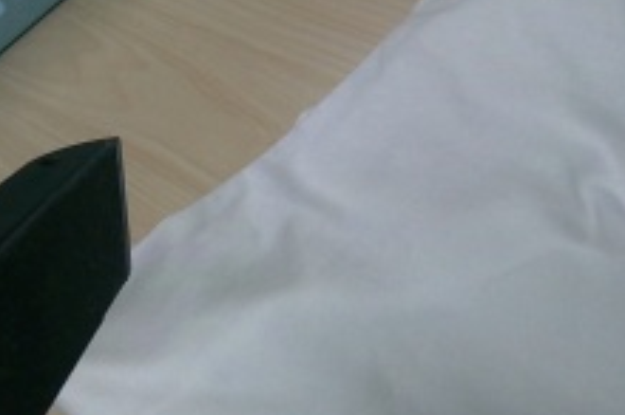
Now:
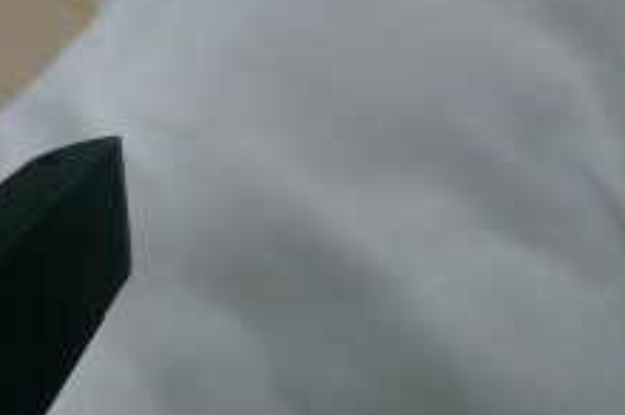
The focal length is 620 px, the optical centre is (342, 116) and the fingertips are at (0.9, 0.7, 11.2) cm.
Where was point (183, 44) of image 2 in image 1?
[361, 132]
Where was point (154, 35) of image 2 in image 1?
[342, 128]
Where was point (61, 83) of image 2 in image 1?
[280, 156]
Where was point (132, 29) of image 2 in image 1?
[327, 125]
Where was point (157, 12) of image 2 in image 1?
[344, 116]
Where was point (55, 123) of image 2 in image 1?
[277, 177]
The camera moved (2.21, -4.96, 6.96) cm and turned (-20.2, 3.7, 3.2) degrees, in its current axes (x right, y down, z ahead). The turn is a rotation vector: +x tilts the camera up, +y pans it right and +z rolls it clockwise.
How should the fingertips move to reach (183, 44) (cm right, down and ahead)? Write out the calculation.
In image 1: (361, 132)
Lens distortion: small
Without the rotation = (361, 132) rotated by (20.2, -3.7, -3.2) degrees = (315, -94)
Parallax in y = -94 - 44 = -138 px
Pixels from centre = -94 - 116 = -210 px
Depth = (focal length × move down - pixels from centre × move ahead) / parallax = (620 × (-4.96) - (-210) × 6.96) / (-138) = (-3075.2 - (-1461.6)) / (-138) = -1613.6 / (-138) = 11.7 cm
Right of the camera = (x - centre x) × depth / focal length = (183 - 342) × 11.7 / 620 = -3.0 cm
Down from the camera = (y - centre y) × depth / focal length = (44 - 116) × 11.7 / 620 = -1.4 cm
From the fingertips = (right, down, depth) - fingertips = (-3.0, -1.4, 11.7) - (0.9, 0.7, 11.2) = (-3.9, -2.1, 0.5) cm
If I closed now, would that point be between the fingertips? maybe
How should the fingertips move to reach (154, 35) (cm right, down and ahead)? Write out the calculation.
In image 1: (342, 128)
Lens distortion: small
Without the rotation = (342, 128) rotated by (20.2, -3.7, -3.2) degrees = (295, -98)
Parallax in x = 295 - 154 = 141 px
Pixels from centre = 295 - 342 = -47 px
Depth = (focal length × move right - pixels from centre × move ahead) / parallax = (620 × 2.21 - (-47) × 6.96) / 141 = (1370.2 - (-327.12)) / 141 = 1697.32 / 141 = 12.0 cm
Right of the camera = (x - centre x) × depth / focal length = (154 - 342) × 12.0 / 620 = -3.6 cm
Down from the camera = (y - centre y) × depth / focal length = (35 - 116) × 12.0 / 620 = -1.6 cm
From the fingertips = (right, down, depth) - fingertips = (-3.6, -1.6, 12.0) - (0.9, 0.7, 11.2) = (-4.5, -2.3, 0.8) cm
If I closed now, would that point be between the fingertips? no
